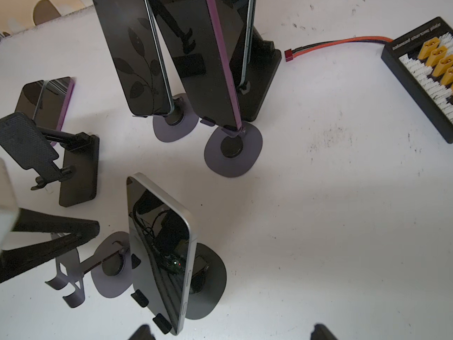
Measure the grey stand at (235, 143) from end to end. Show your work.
True size ≈ 8.2 cm
Edges: (218, 174), (248, 122)
Size in pixels = sqrt((248 - 218)^2 + (174 - 122)^2) = 60 px
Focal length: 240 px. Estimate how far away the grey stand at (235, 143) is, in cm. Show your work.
Depth = focal length * true size / size in pixels = 240 * 8.2 / 60 = 32.8 cm
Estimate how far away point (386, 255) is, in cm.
24.8
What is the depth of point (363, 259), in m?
0.253
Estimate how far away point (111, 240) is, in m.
0.357
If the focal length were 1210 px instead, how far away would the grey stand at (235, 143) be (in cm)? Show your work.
Depth = focal length * true size / size in pixels = 1210 * 8.2 / 60 = 165.4 cm
